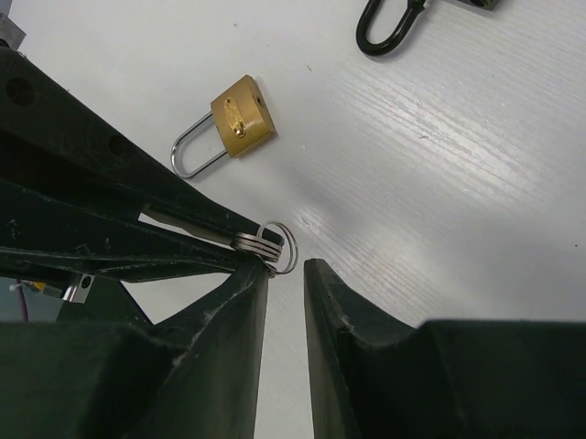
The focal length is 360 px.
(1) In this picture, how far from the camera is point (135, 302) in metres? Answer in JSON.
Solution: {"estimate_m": 0.397}
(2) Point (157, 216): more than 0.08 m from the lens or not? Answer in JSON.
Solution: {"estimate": true}
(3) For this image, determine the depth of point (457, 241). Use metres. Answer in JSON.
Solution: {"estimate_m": 0.235}
